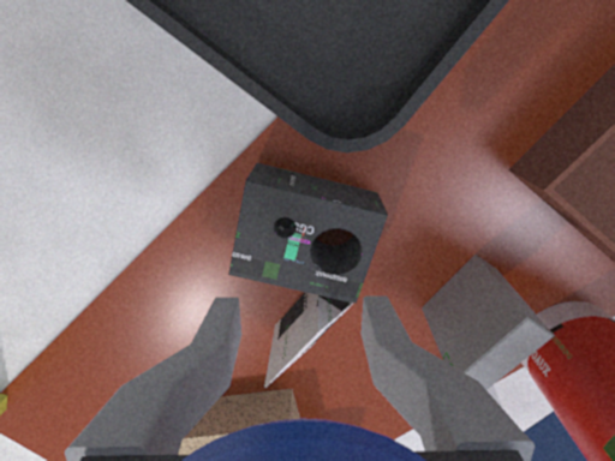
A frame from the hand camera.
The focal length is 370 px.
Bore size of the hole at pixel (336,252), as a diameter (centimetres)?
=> 2.7 centimetres
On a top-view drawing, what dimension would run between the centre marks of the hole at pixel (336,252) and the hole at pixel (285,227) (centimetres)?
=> 2.9 centimetres
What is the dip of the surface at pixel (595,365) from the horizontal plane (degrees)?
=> 90°
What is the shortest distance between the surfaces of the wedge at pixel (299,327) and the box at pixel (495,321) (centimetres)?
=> 4.3 centimetres
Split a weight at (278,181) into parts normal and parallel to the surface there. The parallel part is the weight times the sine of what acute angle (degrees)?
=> 89°
